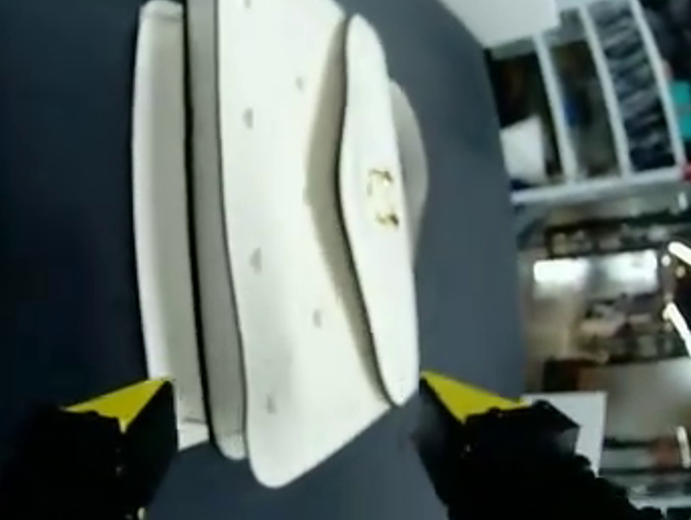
**Question:** Need the farther of the spot at pixel (160, 37) and the spot at pixel (262, 261) from the camera.
**Answer:** The spot at pixel (160, 37).

**Question:** In this photo, does the spot at pixel (496, 246) lie less than 11 inches from the point the shot was taken from? Reply YES or NO.
**Answer:** NO.

**Question:** If I'm looking through this camera, how far away is the spot at pixel (585, 351) (inches)?
**Answer:** Approx. 151.6 inches.

**Question:** I want to know how far the spot at pixel (496, 246) is from the spot at pixel (160, 37). Give it in inches.
**Answer:** Approx. 19.2 inches.

**Question:** Work out how far the spot at pixel (262, 261) is from the spot at pixel (585, 351). Give it in inches.
**Answer:** Approx. 180.5 inches.

**Question:** Report the depth value at the spot at pixel (83, 295). Give it in inches.
**Answer:** Approx. 5.4 inches.

**Question:** camera to the spot at pixel (377, 426) distance pls
Give it in inches.
**Answer:** Approx. 11.4 inches.

